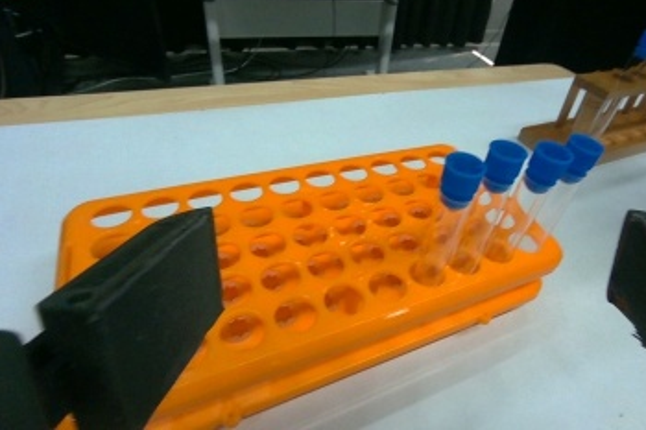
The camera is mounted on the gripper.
Operator: How far does the camera sit from the blue-capped test tube at <550, 155>?
Robot: ~176 millimetres.
Operator: How far does the camera sit from the blue cap at <464, 167>?
Robot: ~160 millimetres.
Operator: How far does the camera sit from the orange rack at <323, 222>?
Robot: ~218 millimetres.
Operator: So how long's the blue cap at <464, 167>?
Robot: ~22 millimetres.
